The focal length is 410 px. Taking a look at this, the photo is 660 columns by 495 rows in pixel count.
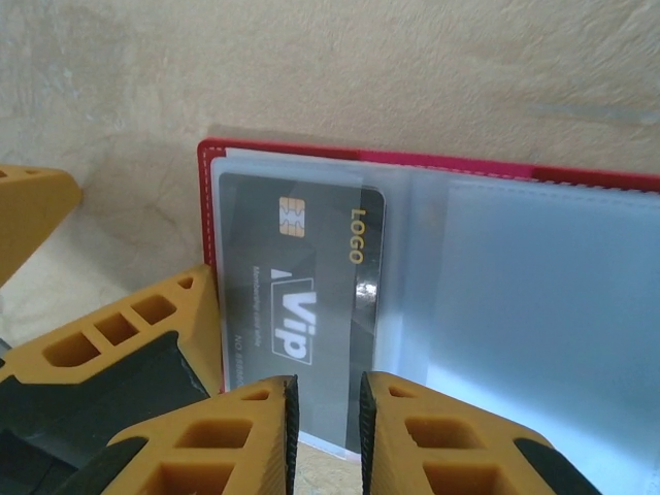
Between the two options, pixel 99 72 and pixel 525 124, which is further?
pixel 99 72

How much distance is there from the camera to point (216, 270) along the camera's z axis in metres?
0.141

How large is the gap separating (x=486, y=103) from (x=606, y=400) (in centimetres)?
7.2

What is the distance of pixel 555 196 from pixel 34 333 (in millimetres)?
302

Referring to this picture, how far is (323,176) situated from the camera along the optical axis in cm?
10.9

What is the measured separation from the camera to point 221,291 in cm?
13.9

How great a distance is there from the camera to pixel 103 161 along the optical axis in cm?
17.6

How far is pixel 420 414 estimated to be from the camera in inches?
2.82

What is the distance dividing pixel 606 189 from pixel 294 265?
0.262 ft

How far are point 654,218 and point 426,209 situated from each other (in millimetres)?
46

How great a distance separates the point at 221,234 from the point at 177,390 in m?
0.049

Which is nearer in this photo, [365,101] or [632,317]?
[632,317]

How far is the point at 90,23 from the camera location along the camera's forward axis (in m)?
0.159

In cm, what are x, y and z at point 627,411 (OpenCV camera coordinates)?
(6.6, 3.7, 8.9)

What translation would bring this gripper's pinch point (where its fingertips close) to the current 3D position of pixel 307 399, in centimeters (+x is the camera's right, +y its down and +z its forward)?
(-0.7, 1.6, 3.7)

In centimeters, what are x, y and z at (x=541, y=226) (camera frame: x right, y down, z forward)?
(4.8, -0.4, 9.0)

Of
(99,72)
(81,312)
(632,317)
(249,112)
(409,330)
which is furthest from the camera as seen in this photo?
(81,312)

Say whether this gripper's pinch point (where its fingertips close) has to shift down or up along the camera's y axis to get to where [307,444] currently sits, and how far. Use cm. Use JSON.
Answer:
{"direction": "down", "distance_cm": 3.5}

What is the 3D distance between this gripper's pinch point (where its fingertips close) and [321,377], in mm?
33

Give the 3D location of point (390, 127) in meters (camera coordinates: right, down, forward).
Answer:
(0.017, -0.031, 0.108)

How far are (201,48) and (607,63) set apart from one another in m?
0.115

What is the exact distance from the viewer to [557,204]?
0.088m

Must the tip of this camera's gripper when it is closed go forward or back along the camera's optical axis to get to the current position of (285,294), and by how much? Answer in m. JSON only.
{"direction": "forward", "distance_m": 0.032}

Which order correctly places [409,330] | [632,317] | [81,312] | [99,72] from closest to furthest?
1. [632,317]
2. [409,330]
3. [99,72]
4. [81,312]

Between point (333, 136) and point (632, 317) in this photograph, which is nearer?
point (632, 317)

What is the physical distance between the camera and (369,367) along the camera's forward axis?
4.59 inches

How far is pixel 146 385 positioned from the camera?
0.341 ft
